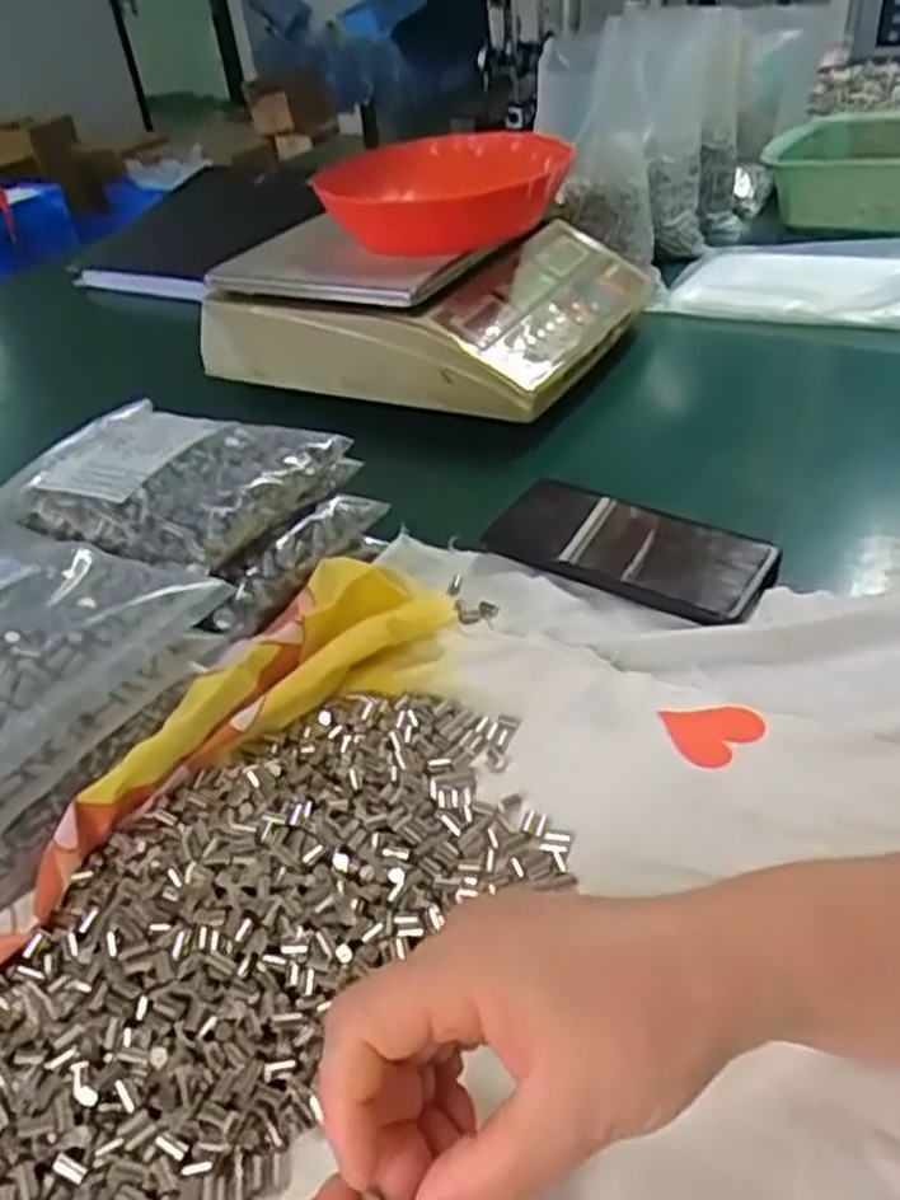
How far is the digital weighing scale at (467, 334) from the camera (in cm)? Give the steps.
Edge pixels: (207, 374), (652, 278)
True span across the line of sight ≈ 40.5 cm
Apparent span = √((652 − 207)² + (374 − 278)²) = 455 px
Focal length ≈ 910 px
Distance from the camera = focal length × true span ÷ apparent span = 910 × 40.5 ÷ 455 = 81.0 cm
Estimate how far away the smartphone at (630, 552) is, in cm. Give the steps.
Edge pixels: (500, 514), (763, 591)
True span across the line of sight ≈ 16.3 cm
Apparent span = √((763 − 500)² + (591 − 514)²) = 274 px
Distance from the camera = focal length × true span ÷ apparent span = 910 × 16.3 ÷ 274 = 54.1 cm
